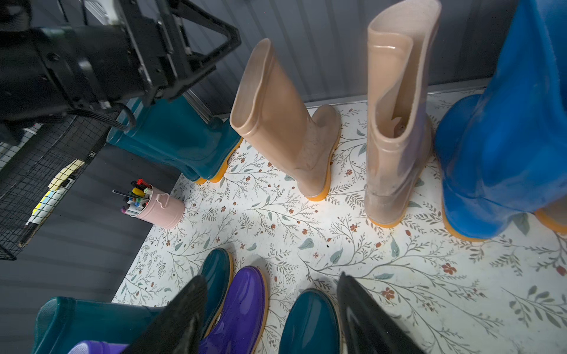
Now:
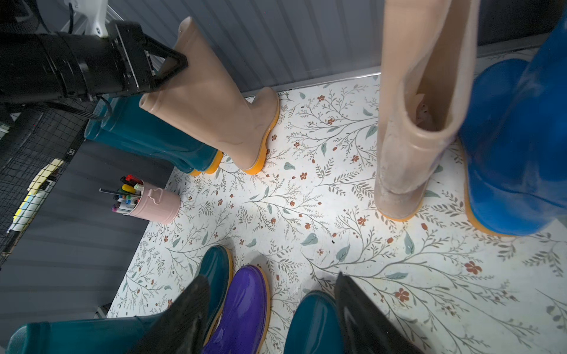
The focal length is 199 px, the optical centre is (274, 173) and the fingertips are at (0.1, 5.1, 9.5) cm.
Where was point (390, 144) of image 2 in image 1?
[372, 155]
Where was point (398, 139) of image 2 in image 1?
[375, 148]
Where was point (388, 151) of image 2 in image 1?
[371, 161]
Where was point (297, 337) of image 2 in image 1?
[292, 334]
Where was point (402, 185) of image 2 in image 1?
[382, 187]
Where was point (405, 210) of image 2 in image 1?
[390, 215]
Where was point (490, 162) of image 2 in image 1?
[456, 175]
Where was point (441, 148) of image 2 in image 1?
[400, 151]
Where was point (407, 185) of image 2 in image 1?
[385, 186]
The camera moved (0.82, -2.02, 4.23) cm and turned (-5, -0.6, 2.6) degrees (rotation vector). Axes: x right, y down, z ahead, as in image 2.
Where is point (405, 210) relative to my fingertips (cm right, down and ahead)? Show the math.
In image 1: (390, 215)
Lens distortion: small
With the camera's turn undone = (390, 215) rotated by (5, 0.6, -2.6) degrees = (393, 192)
Shift in y = 192 − 210 = -18 px
Pixels from centre = 192 − 173 = 19 px
Depth = (focal length × move down − pixels from centre × move ahead) ÷ shift = (199 × (-2.02) − 19 × 4.23) ÷ (-18) = (-401.98 − 80.37) ÷ (-18) = -482.35 ÷ (-18) = 26.8 cm
Right of the camera ≈ 17.7 cm
Down from the camera ≈ 4.6 cm
Offset = (right, down, depth) − fingertips = (17.7, 4.6, 26.8) − (0.1, 5.1, 9.5) = (17.6, -0.5, 17.3) cm
If I closed now, would that point be between the fingertips? no
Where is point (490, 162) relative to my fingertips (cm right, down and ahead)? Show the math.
In image 1: (456, 175)
Lens distortion: small
With the camera's turn undone = (456, 175) rotated by (5, 0.6, -2.6) degrees = (460, 149)
Shift in x = 460 − 490 = -30 px
Pixels from centre = 460 − 274 = 186 px
Depth = (focal length × move right − pixels from centre × move ahead) ÷ shift = (199 × 0.82 − 186 × 4.23) ÷ (-30) = (163.18 − 786.78) ÷ (-30) = -623.6 ÷ (-30) = 20.8 cm
Right of the camera = (x − centre x) × depth ÷ focal length = (490 − 274) × 20.8 ÷ 199 = 22.6 cm
Down from the camera = (y − centre y) × depth ÷ focal length = (162 − 173) × 20.8 ÷ 199 = -1.1 cm
Offset = (right, down, depth) − fingertips = (22.6, -1.1, 20.8) − (0.1, 5.1, 9.5) = (22.5, -6.2, 11.3) cm
If I closed now, would that point be between the fingertips? no
